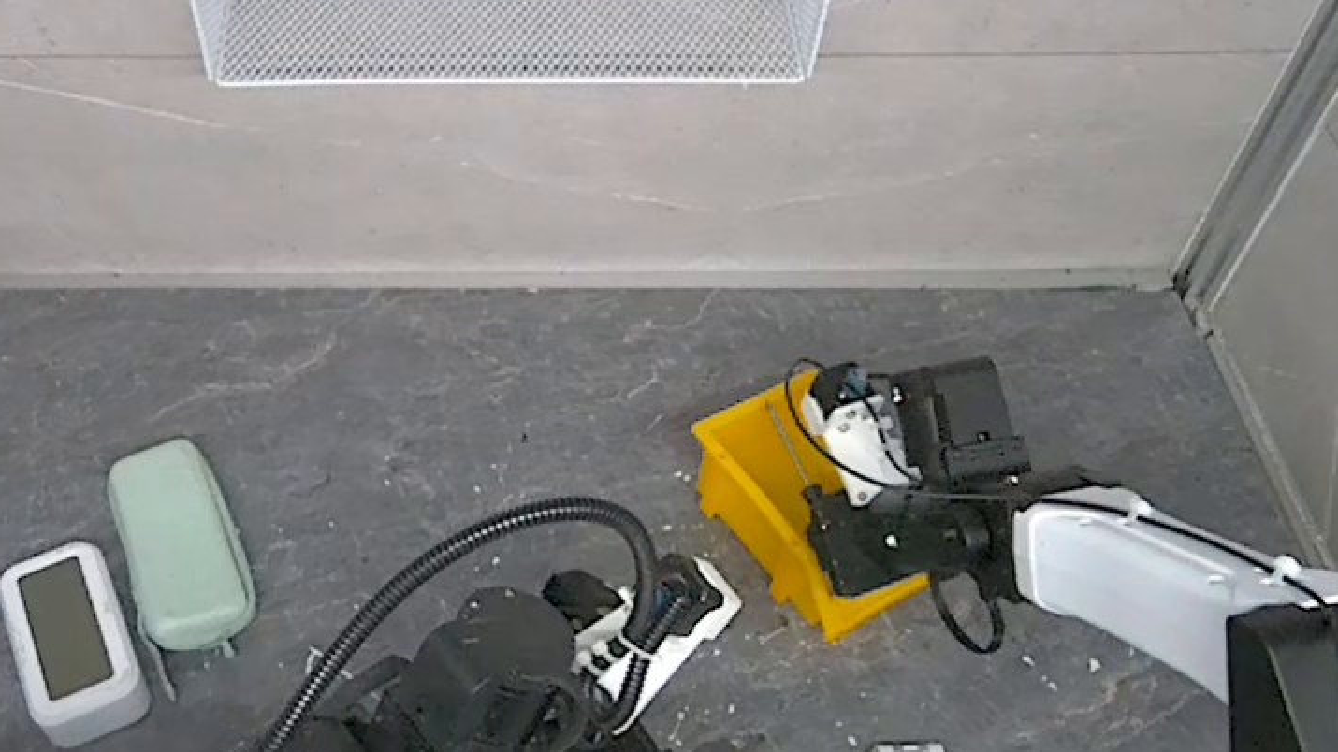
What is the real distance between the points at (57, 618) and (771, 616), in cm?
51.8
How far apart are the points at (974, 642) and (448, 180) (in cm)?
59.0
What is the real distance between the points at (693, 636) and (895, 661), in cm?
38.7
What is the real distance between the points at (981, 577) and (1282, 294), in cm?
62.8
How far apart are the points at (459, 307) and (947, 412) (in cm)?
53.0
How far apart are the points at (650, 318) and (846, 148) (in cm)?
22.1
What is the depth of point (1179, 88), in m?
1.124
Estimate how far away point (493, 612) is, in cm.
61.7
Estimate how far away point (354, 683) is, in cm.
64.2
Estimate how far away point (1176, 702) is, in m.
0.972
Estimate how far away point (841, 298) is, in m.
1.227
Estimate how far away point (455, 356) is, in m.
1.187
